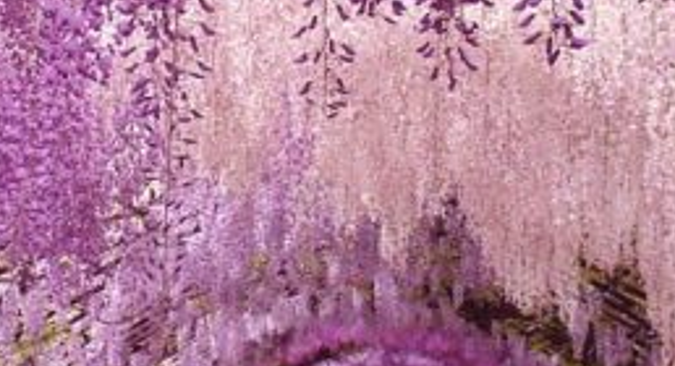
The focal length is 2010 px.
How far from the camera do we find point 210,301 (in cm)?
2077

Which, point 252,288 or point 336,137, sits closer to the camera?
point 336,137

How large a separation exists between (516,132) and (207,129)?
2245 mm

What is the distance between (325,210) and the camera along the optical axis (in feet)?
57.7

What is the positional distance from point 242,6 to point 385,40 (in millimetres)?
1056

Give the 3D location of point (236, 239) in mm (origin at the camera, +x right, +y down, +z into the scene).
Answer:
(-922, 514, 18442)

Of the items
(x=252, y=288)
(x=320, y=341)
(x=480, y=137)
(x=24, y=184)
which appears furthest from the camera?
(x=320, y=341)

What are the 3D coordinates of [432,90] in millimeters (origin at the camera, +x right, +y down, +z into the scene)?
(676, -657, 14237)

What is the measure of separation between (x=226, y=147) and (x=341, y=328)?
31.8ft

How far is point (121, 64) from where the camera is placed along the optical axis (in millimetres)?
13271

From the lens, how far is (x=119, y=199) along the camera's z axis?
1425cm

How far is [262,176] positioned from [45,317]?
2833mm

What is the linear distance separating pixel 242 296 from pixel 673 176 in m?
6.68

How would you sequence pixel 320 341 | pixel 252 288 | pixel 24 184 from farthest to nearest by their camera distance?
pixel 320 341 → pixel 252 288 → pixel 24 184

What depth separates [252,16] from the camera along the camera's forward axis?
45.0ft

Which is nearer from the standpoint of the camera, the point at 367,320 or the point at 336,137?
the point at 336,137

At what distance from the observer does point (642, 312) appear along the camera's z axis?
20.0m

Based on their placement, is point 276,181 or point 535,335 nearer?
point 276,181

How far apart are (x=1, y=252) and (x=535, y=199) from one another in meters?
4.31

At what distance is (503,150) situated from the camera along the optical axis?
1478cm

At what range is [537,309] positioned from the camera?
2047 cm

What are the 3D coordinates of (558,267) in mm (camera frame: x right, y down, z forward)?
(1759, 675, 16112)

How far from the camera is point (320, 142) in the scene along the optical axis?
14.9 m
